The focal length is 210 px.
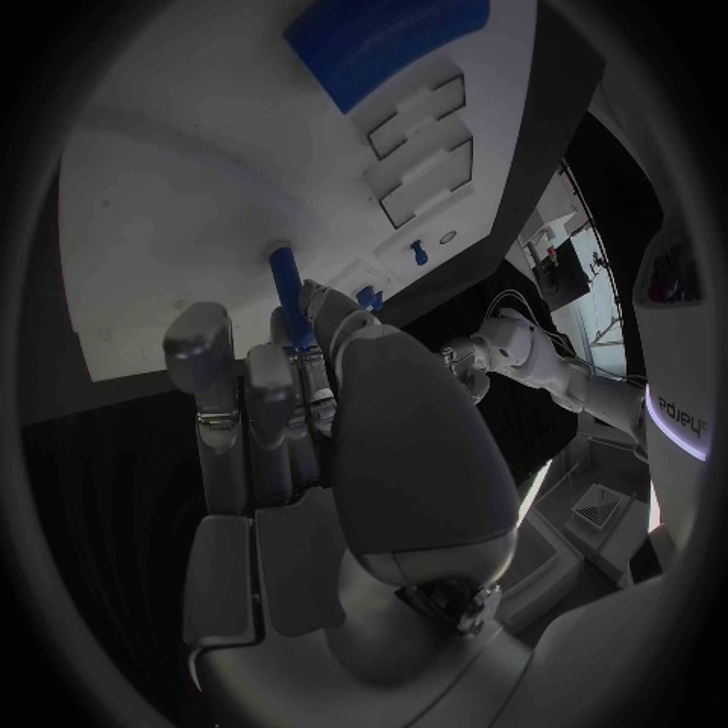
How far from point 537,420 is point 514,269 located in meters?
0.894

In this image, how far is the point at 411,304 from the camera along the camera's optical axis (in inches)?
19.02

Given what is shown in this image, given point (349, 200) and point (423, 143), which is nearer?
point (423, 143)

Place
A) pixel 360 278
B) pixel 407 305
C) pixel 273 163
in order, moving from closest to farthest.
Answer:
pixel 273 163 < pixel 360 278 < pixel 407 305

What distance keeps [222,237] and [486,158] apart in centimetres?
19.6

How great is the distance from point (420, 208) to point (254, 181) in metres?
0.114

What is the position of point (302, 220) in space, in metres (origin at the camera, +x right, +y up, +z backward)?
(-0.033, 0.067, -0.106)

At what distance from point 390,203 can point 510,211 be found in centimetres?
25.4

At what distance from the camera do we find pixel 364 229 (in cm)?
15.7

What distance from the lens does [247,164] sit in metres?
0.070

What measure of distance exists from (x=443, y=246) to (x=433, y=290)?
0.229 metres

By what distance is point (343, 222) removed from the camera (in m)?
0.139

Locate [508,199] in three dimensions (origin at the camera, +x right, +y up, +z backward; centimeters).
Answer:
(19.4, 17.0, -18.8)

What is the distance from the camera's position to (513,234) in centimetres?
31.4

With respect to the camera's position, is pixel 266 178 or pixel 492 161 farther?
pixel 492 161

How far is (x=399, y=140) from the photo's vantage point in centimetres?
8.0

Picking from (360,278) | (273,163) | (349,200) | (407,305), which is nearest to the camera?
(273,163)

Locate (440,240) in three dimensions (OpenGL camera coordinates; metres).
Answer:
(0.098, 0.119, -0.217)

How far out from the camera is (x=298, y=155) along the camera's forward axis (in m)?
0.079

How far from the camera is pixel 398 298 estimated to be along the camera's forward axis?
1.267 ft

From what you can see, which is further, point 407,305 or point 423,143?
point 407,305

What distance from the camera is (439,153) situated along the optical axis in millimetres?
89

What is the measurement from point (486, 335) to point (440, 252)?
0.184m
